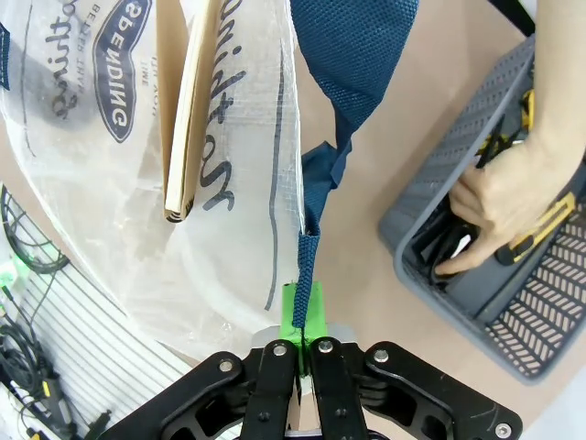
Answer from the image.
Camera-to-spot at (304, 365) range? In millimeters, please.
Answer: I'd say 112 mm.
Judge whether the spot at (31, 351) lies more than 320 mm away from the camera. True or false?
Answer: True
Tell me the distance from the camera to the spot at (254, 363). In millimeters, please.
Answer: Around 101 mm.
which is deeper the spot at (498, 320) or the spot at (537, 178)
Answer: It would be the spot at (498, 320).
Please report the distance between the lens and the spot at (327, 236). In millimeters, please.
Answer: Close to 357 mm.
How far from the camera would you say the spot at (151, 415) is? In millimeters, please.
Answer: The camera is 76 mm from the spot at (151, 415).
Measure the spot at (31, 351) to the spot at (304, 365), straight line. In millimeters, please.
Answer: approx 737 mm
